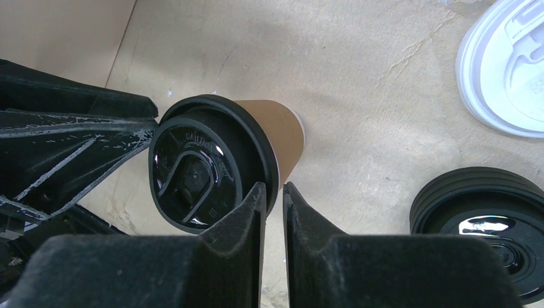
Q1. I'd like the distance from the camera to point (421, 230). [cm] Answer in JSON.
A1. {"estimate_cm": 19.6}

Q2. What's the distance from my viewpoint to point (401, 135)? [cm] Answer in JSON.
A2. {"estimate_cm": 20.8}

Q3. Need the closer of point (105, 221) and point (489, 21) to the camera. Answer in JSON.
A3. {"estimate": "point (489, 21)"}

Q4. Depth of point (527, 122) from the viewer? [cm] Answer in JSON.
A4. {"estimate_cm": 15.8}

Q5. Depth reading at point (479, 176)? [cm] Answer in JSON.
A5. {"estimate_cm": 17.9}

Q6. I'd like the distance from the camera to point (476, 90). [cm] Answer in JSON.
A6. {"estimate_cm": 16.6}

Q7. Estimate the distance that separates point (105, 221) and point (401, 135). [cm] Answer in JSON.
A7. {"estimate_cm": 41.9}

